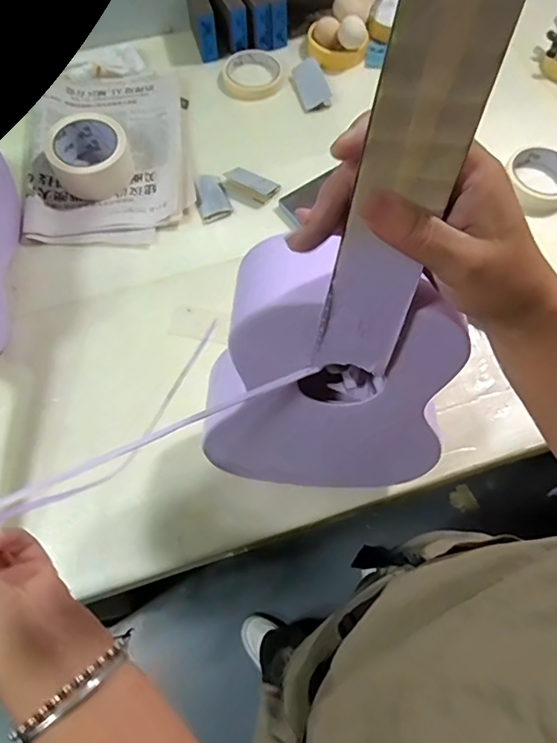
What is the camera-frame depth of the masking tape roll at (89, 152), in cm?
64.6
